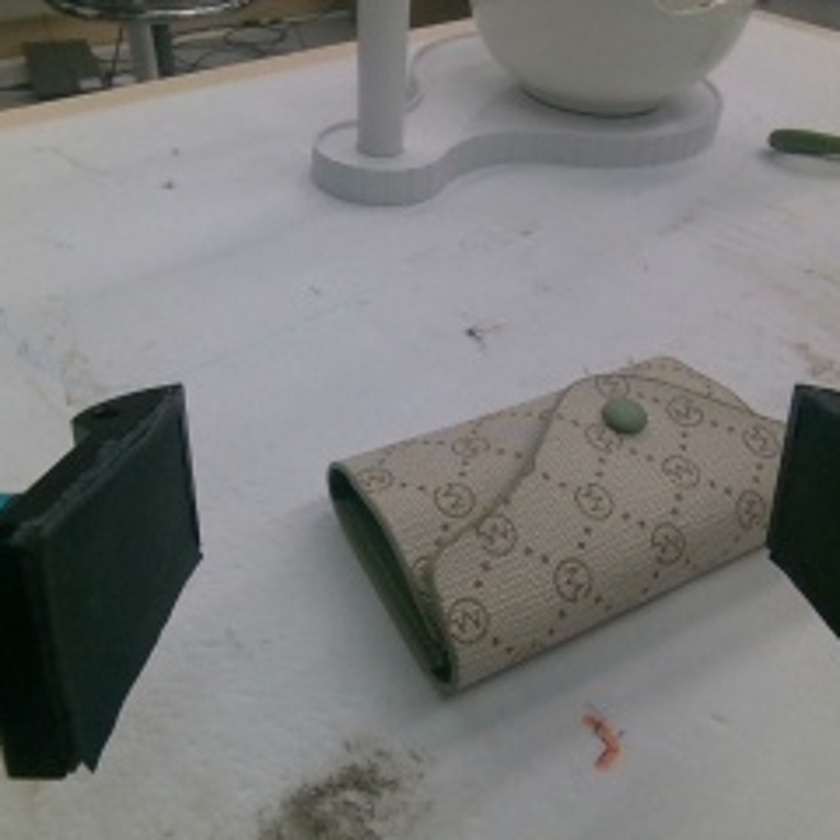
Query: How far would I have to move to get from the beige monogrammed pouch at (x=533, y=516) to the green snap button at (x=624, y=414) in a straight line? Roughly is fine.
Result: 0.04 m
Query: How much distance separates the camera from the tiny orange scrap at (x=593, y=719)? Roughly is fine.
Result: 0.16 m
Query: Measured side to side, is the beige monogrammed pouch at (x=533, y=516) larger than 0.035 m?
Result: yep
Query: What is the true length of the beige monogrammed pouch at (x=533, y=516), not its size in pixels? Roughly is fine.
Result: 0.10 m
